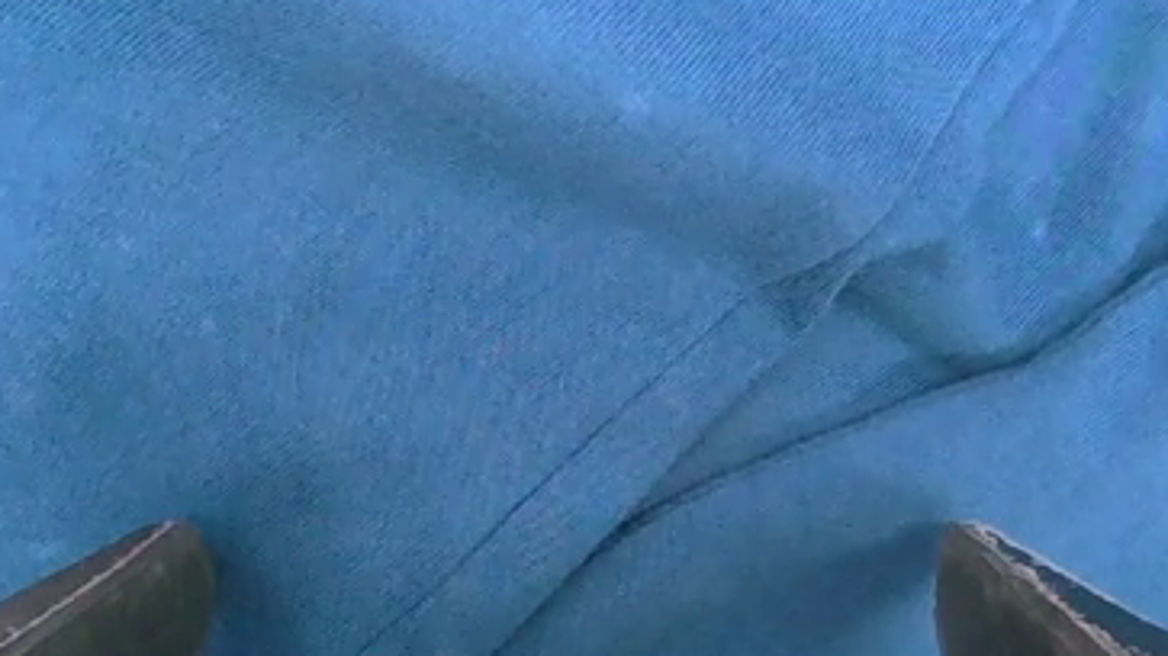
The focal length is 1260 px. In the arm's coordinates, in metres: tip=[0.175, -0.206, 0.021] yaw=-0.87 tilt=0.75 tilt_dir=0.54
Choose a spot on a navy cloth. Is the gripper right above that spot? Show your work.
Navy cloth: at (574, 104)
Spot straight below the gripper: (561, 544)
Gap right in the image ≈ 0.001 m
Gap up in the image ≈ 0.053 m
Image right, in the arm's axes = (cos(yaw), sin(yaw)) = (cos(-0.87), sin(-0.87)) = (0.645, -0.764)
Image up, in the arm's axes = (-sin(yaw), cos(yaw)) = (0.764, 0.645)
Move = gap right × image right + gap up × image up = 0.001 × (0.645, -0.764) + 0.053 × (0.764, 0.645) = (0.041, 0.033) m
Target = tip + move = (0.175, -0.206) + (0.041, 0.033) = (0.216, -0.173) m
Distance to move = √(0.041² + 0.033²) = 0.053 m
Lined up (within 0.02 m)? 0.053 ≥ 0.02, so no
